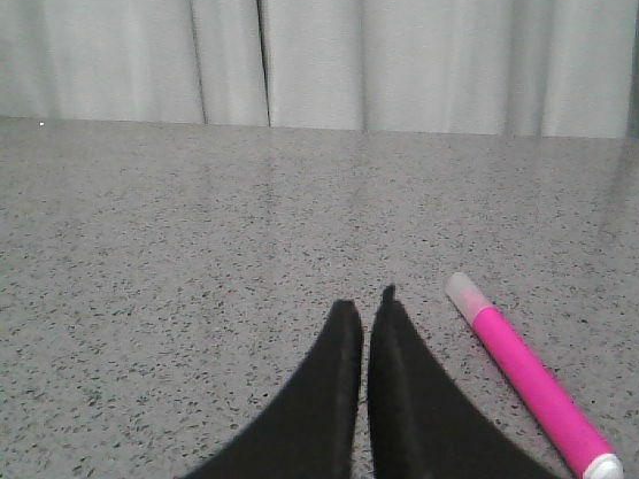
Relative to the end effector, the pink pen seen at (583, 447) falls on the right.
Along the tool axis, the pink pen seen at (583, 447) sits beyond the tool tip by 0.060 metres.
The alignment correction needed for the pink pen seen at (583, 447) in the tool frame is 0.078 metres to the right and 0.090 metres down.
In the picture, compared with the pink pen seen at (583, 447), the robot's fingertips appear higher.
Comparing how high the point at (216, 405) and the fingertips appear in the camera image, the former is lower.
